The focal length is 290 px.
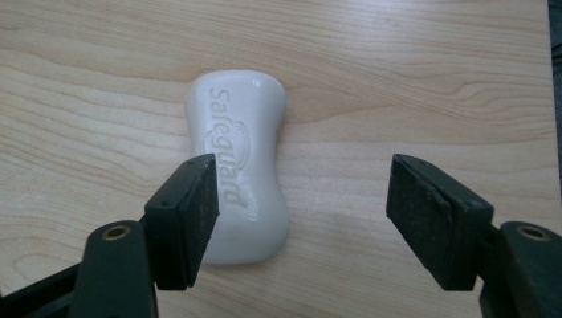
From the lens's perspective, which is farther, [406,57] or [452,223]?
[406,57]

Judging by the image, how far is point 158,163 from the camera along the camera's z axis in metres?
0.15

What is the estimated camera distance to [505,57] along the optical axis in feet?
0.57

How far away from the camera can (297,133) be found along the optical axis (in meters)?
0.16

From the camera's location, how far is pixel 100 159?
15.7cm

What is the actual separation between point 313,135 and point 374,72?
56mm

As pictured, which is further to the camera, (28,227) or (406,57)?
(406,57)

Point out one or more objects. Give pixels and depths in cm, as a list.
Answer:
- white soap bar [239,172]: 12.1 cm

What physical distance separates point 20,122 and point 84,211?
72 mm

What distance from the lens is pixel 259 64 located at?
175mm

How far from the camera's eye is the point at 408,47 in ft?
0.58

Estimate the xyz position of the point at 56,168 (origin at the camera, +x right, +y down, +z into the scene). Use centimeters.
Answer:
(-12.2, 0.6, 15.6)

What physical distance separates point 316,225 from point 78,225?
120mm

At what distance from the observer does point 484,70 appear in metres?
0.17

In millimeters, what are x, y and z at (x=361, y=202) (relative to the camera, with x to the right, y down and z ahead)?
(41, 22, 146)

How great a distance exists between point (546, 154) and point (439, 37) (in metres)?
0.09

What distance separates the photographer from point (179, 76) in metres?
0.17

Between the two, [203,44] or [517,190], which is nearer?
[517,190]
